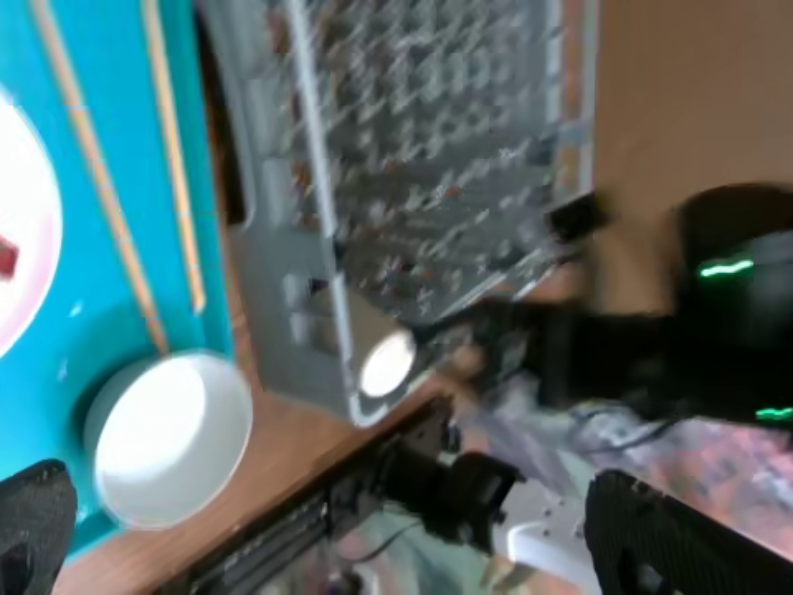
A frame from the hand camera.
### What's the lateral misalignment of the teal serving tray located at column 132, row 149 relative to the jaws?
5.1 in left.

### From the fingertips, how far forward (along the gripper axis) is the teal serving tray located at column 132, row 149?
Around 11.3 in.

